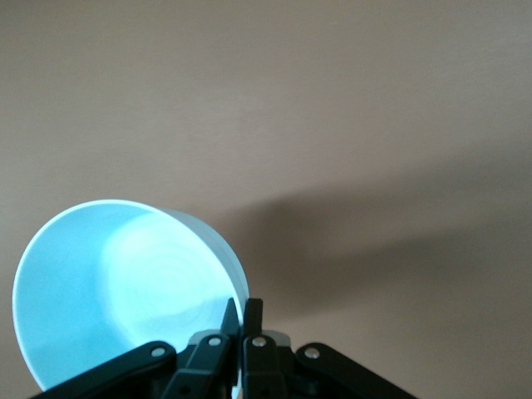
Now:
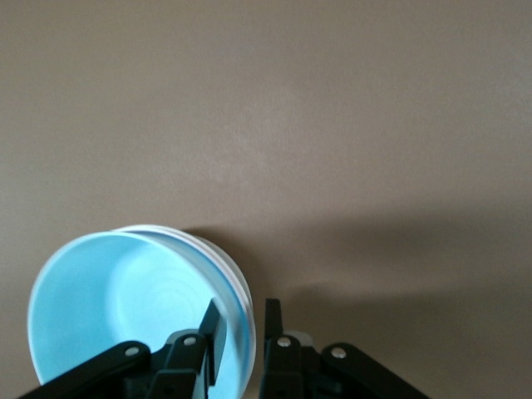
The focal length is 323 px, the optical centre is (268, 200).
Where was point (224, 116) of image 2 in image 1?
[146, 162]
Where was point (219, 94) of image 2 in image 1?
[141, 148]
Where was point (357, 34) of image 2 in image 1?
[223, 106]
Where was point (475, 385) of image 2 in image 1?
[308, 315]
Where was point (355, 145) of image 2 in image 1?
[227, 177]
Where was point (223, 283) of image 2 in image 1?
moved
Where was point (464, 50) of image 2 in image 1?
[287, 115]
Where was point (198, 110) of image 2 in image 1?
[129, 159]
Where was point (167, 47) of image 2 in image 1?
[104, 118]
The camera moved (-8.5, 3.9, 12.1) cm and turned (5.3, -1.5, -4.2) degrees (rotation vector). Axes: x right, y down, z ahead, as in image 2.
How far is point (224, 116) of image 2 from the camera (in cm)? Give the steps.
Match in image 1: (146, 162)
Lens distortion: small
With the camera's turn undone = (146, 162) rotated by (-5.3, 1.5, 4.2) degrees = (158, 184)
Shift in y = 184 − 116 = 68 px
Pixels from centre = 184 − 200 = -16 px
Depth = (focal length × move down − pixels from centre × move ahead) ÷ shift = (323 × 3.9 − (-16) × 12.1) ÷ 68 = (1259.7 − (-193.6)) ÷ 68 = 1453.3 ÷ 68 = 21.4 cm
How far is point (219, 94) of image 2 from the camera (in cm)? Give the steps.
Match in image 1: (141, 148)
Lens distortion: small
With the camera's turn undone = (141, 148) rotated by (-5.3, 1.5, 4.2) degrees = (155, 170)
Shift in y = 170 − 94 = 76 px
Pixels from centre = 170 − 200 = -30 px
Depth = (focal length × move down − pixels from centre × move ahead) ÷ shift = (323 × 3.9 − (-30) × 12.1) ÷ 76 = (1259.7 − (-363)) ÷ 76 = 1622.7 ÷ 76 = 21.4 cm
